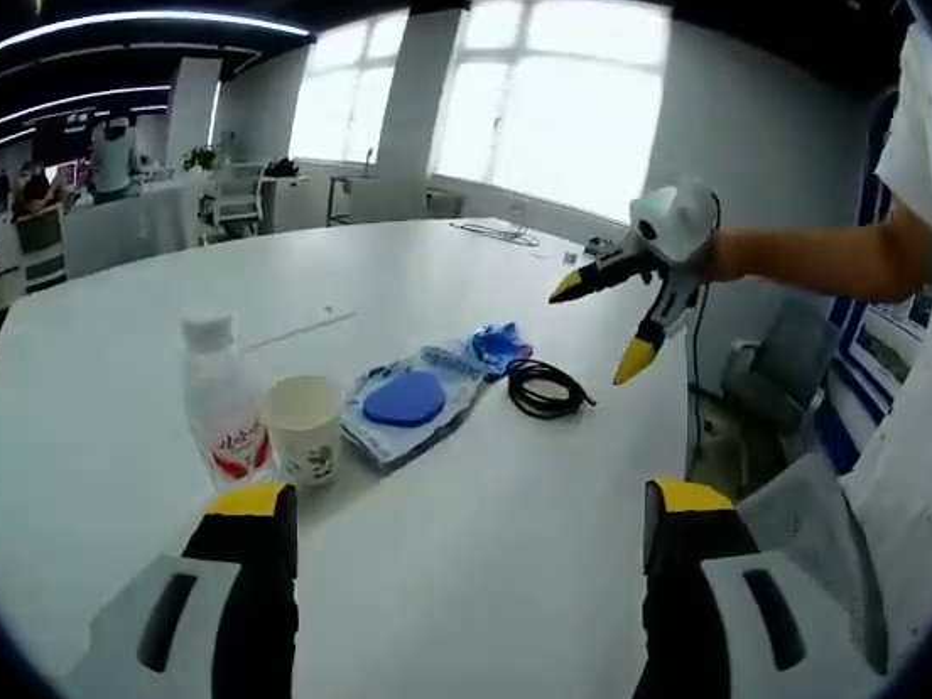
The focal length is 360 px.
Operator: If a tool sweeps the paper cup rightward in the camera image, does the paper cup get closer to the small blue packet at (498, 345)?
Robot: Yes.
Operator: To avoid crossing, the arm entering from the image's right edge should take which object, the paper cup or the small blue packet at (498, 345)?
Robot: The small blue packet.
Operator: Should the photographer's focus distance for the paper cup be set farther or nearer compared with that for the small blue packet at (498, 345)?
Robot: Nearer.
